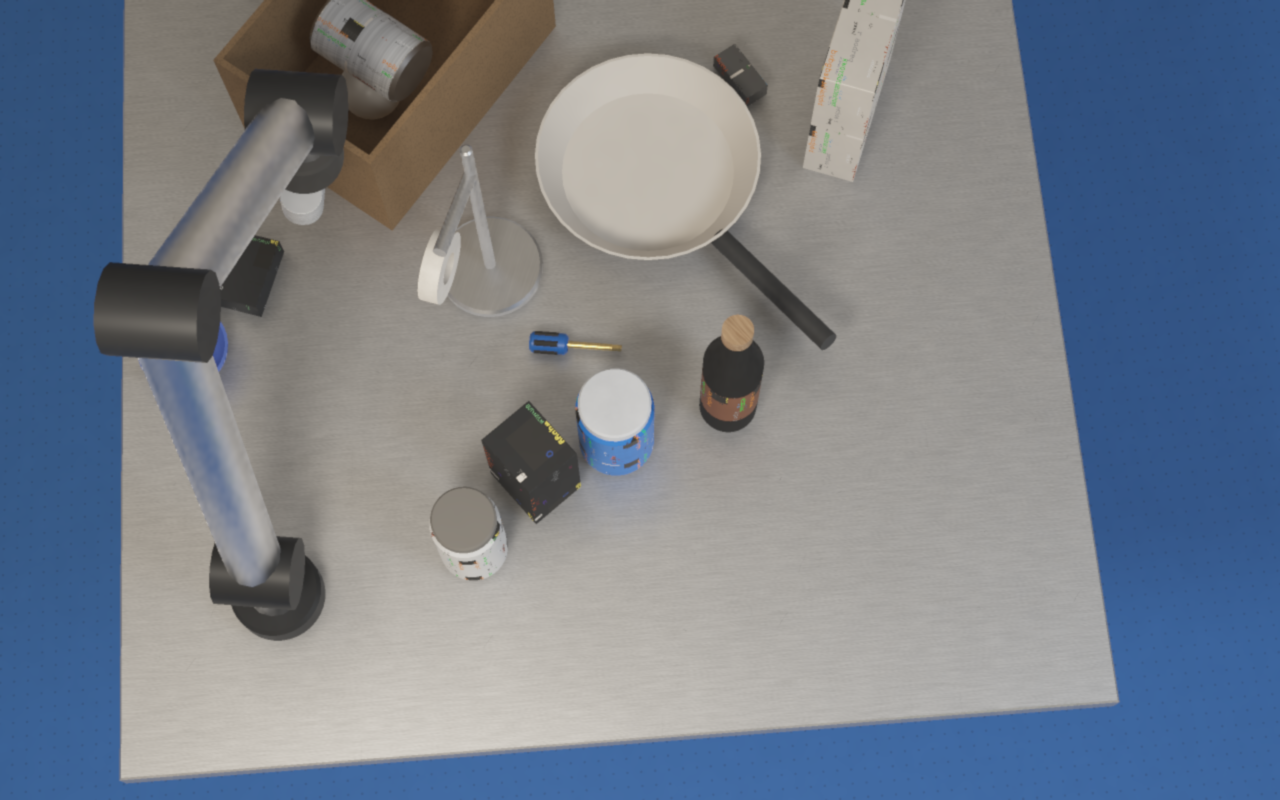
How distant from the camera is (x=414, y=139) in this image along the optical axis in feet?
6.41

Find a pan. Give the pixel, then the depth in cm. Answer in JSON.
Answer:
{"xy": [658, 167], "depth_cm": 207.0}

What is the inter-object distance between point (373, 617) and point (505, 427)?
0.25 metres

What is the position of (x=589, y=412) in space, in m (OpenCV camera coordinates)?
(-0.049, 0.012, 1.851)

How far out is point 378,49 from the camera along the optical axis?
1.96m

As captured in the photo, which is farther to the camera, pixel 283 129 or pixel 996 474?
pixel 996 474

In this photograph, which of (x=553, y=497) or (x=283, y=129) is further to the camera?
(x=553, y=497)

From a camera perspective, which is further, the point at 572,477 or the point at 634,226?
the point at 634,226

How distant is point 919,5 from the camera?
213.3 centimetres

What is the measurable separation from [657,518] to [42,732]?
121.8 centimetres

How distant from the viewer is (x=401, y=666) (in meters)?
1.91

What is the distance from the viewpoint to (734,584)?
193.4cm

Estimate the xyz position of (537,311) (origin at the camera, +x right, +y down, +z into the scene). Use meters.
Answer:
(-0.109, -0.094, 2.024)

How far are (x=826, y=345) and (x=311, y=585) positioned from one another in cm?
57.1

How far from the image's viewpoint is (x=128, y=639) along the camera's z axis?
6.297ft

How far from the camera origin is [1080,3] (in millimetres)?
3079

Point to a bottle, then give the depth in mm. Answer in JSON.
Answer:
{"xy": [731, 376], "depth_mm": 1833}

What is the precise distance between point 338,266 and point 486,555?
0.39 meters

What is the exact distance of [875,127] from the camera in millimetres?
2088
